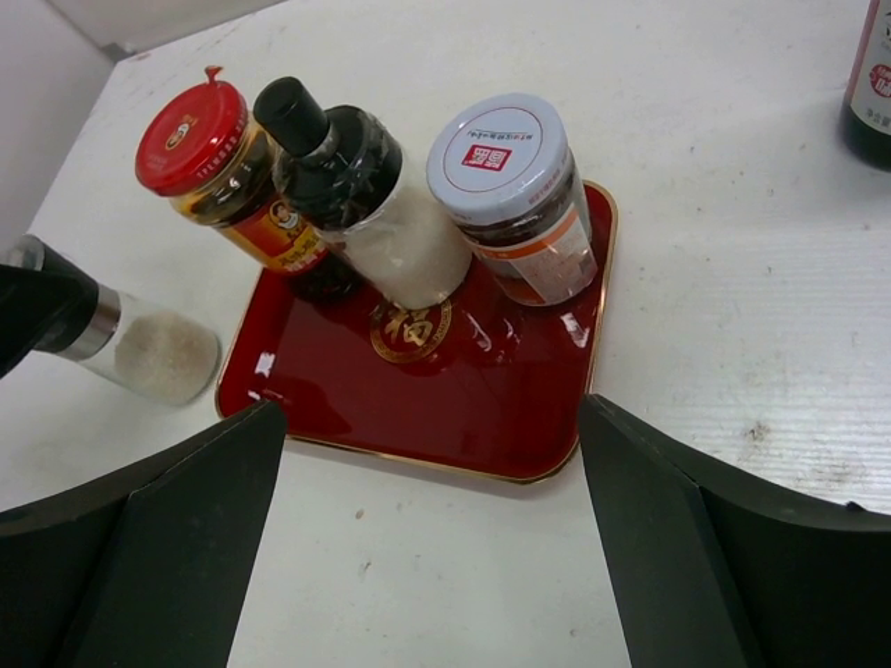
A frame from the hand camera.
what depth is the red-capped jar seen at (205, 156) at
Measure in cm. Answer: 25 centimetres.
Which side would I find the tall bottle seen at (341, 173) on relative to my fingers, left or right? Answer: Left.
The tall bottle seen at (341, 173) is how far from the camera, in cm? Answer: 24 centimetres.
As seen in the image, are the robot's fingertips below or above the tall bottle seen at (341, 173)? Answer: Below.
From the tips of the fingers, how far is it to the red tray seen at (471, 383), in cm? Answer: 15 centimetres.
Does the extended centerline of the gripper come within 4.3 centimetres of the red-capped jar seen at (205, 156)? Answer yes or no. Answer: No.
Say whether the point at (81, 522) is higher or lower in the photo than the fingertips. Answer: Lower.
